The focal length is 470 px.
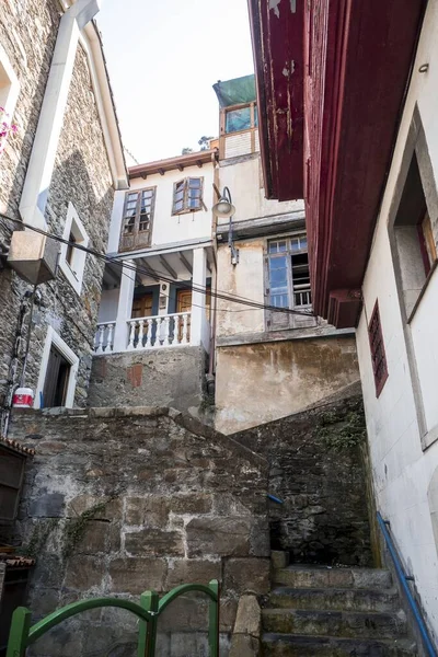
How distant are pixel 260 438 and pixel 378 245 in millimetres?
4364

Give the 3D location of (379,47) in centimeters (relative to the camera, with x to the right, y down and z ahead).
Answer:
(97, -170, 284)

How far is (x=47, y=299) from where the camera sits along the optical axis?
25.0 ft

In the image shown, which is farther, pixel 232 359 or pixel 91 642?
pixel 232 359

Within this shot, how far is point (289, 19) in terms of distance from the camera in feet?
14.6

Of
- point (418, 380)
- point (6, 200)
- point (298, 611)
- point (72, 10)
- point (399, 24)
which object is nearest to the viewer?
point (399, 24)

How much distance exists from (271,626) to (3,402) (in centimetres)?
417

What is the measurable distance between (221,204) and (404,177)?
554cm

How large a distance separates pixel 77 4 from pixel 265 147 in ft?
18.0

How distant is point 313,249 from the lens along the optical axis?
555 cm

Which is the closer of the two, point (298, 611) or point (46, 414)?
point (298, 611)

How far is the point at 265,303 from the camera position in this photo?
30.7 ft

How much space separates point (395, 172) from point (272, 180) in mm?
2967

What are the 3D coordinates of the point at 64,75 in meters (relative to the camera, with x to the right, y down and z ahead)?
(-2.61, -4.27, 7.90)

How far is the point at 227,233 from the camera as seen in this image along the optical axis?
10.4 metres

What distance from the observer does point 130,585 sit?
14.2 ft

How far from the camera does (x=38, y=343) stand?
23.9 ft

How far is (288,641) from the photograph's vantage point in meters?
3.73

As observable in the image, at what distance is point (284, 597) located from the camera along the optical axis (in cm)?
417

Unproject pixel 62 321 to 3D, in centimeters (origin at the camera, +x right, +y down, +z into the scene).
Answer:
(-274, -13, 823)

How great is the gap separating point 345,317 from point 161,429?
9.04 feet

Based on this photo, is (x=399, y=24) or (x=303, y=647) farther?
(x=303, y=647)

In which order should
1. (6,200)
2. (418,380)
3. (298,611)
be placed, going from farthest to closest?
(6,200) → (298,611) → (418,380)
